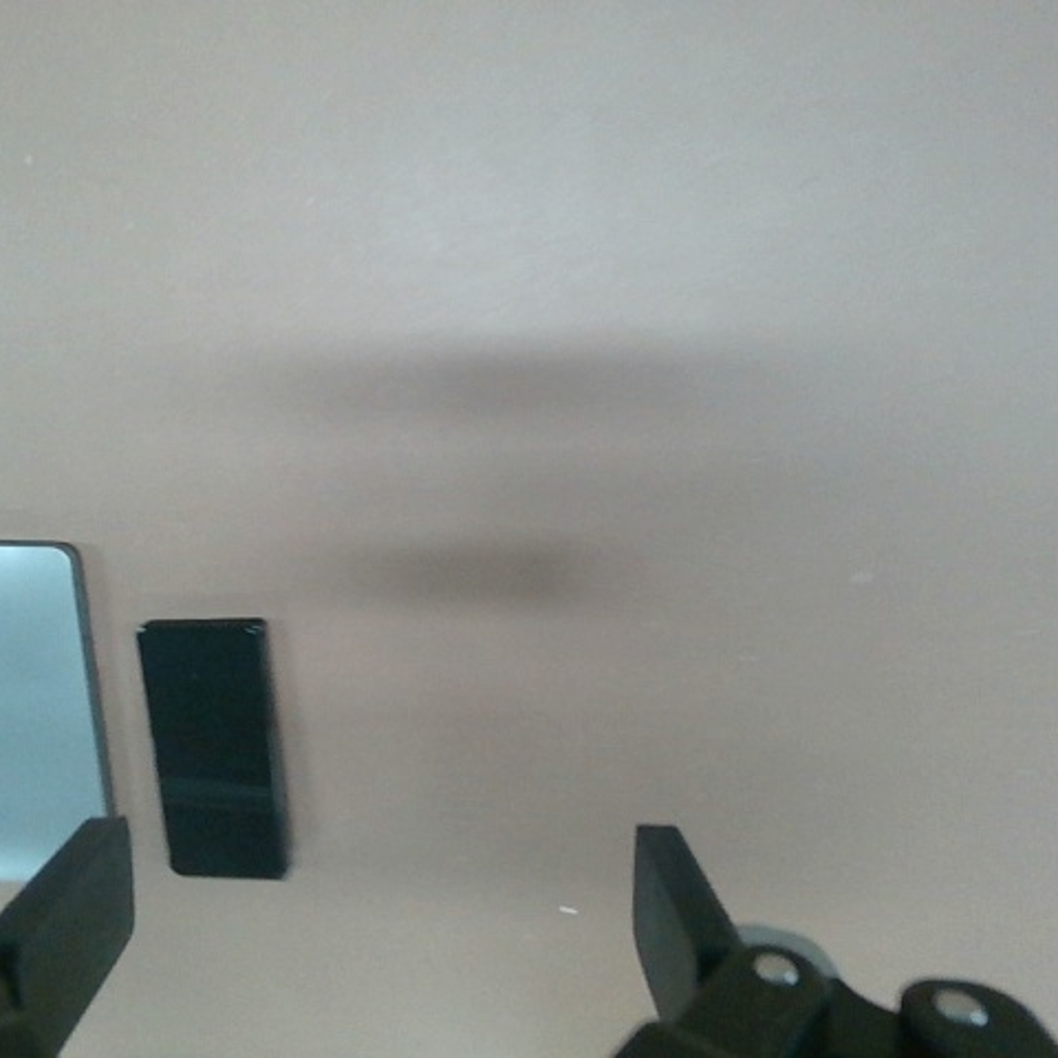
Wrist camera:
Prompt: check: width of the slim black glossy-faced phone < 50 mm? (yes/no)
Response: no

